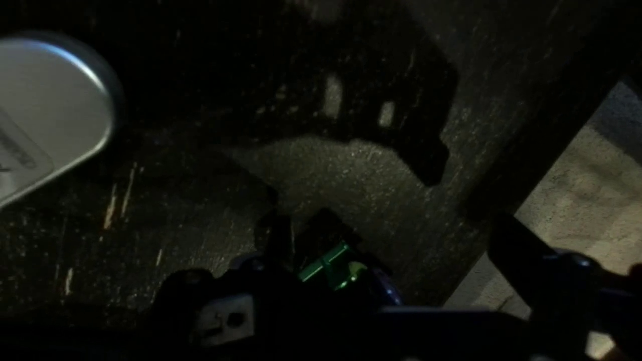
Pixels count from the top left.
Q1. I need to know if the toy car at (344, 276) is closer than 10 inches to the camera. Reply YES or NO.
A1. YES

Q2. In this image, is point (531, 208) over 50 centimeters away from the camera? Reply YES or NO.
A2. YES

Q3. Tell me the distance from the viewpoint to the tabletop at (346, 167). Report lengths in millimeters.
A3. It's 163 millimeters away.

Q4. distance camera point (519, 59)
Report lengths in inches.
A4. 6.2 inches from the camera.

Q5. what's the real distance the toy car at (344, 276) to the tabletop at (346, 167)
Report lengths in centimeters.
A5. My estimate is 5.6 centimeters.

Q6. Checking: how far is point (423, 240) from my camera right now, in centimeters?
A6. Close to 20.1 centimeters.

